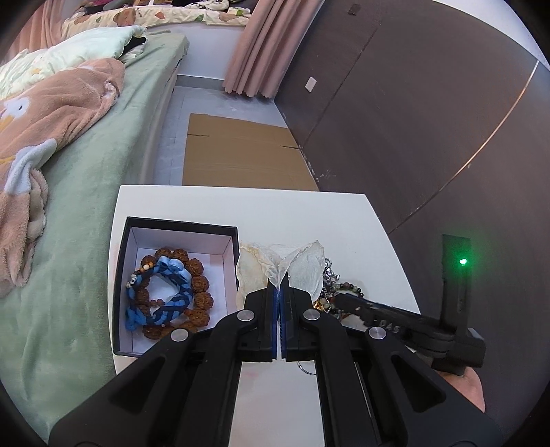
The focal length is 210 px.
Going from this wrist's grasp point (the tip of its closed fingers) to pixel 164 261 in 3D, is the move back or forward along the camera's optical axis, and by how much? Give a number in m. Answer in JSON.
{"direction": "forward", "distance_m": 0.040}

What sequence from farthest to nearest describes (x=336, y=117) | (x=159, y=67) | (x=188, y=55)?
(x=188, y=55), (x=336, y=117), (x=159, y=67)

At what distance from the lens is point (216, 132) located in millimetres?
1093

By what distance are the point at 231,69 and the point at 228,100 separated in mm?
246

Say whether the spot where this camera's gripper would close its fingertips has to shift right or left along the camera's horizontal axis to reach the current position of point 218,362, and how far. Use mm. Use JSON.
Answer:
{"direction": "left", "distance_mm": 17}

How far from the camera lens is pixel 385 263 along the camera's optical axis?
13.03 inches

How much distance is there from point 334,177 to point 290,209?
77.9 centimetres

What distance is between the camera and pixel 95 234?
18.4 cm

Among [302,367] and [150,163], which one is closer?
[302,367]

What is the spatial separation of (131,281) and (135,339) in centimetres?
5.8

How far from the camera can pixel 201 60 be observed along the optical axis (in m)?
1.169

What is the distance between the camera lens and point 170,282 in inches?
7.52

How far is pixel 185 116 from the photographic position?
42.72 inches

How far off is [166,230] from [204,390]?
0.161 m

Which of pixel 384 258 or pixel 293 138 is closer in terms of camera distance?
pixel 384 258

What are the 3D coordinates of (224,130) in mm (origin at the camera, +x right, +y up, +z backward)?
(-294, 529, -1136)

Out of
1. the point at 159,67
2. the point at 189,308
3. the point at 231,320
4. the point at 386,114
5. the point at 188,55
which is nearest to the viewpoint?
the point at 231,320

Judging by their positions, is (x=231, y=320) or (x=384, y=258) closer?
(x=231, y=320)

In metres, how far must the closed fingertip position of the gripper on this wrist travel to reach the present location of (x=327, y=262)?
0.177

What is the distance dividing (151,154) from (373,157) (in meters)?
0.835

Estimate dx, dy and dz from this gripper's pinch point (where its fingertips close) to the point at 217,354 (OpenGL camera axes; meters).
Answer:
(-0.019, -0.008, 0.074)

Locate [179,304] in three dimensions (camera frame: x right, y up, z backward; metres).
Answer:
(-0.082, -0.072, -0.158)

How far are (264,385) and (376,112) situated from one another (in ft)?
3.201

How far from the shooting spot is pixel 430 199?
0.578 meters

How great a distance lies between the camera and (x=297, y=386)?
0.579ft

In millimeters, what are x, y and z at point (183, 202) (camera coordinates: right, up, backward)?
(-118, 24, -255)

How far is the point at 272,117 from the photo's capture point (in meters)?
1.441
